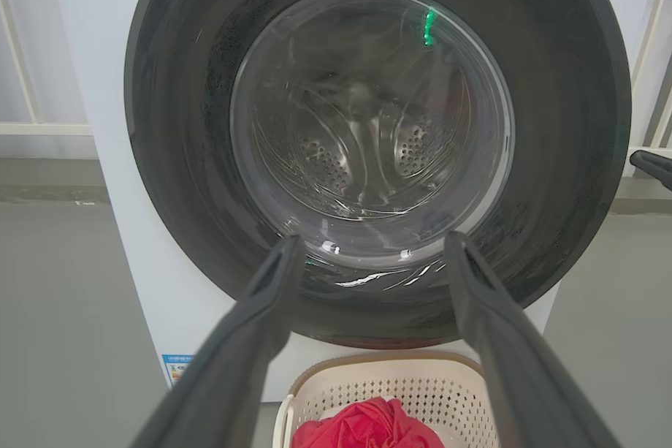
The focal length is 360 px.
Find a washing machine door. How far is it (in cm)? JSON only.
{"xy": [561, 145], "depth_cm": 37.1}
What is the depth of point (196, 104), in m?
0.370
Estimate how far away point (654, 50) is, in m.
1.492
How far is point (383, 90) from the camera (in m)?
0.420
